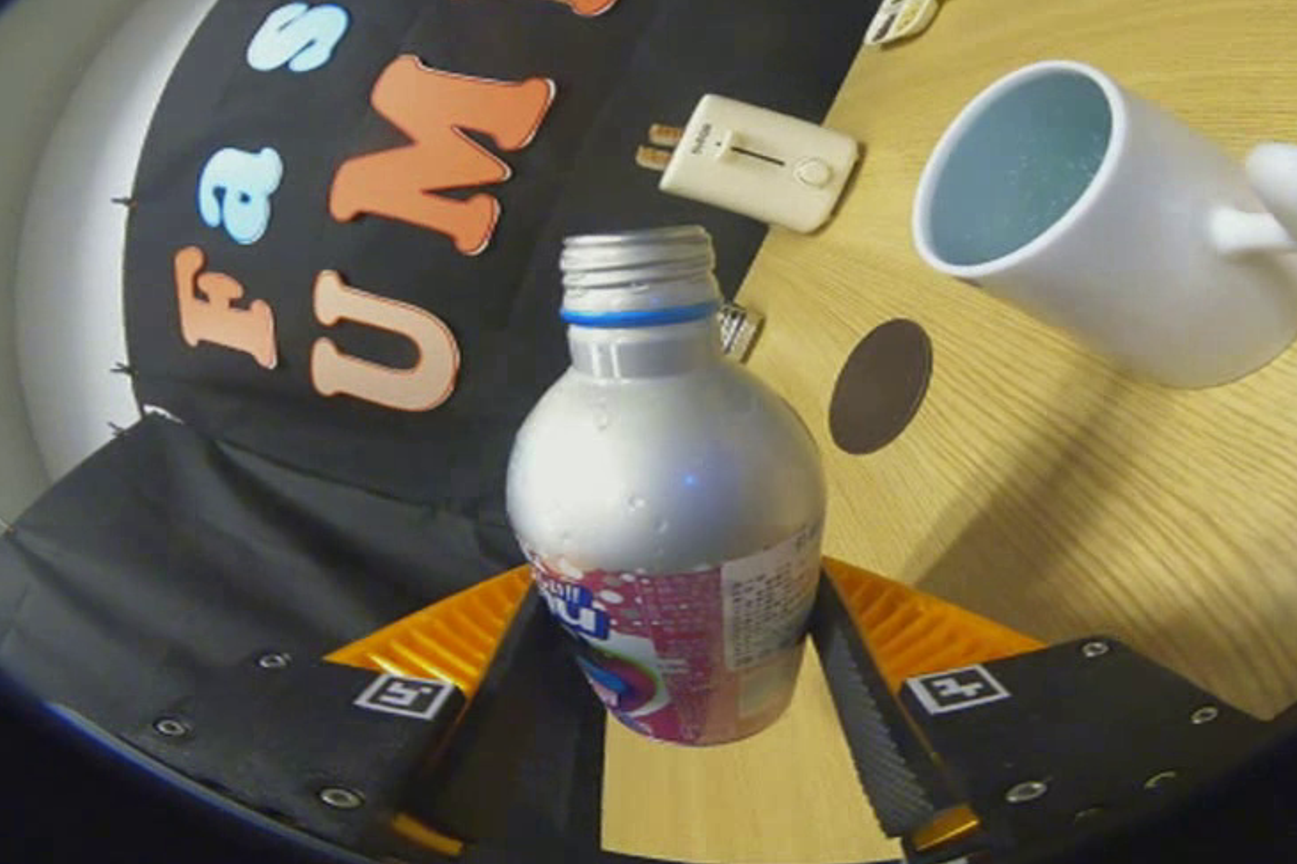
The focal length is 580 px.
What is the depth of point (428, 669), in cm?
8.9
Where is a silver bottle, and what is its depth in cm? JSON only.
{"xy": [660, 467], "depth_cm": 9.8}
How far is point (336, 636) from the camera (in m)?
1.006
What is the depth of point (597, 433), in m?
0.101
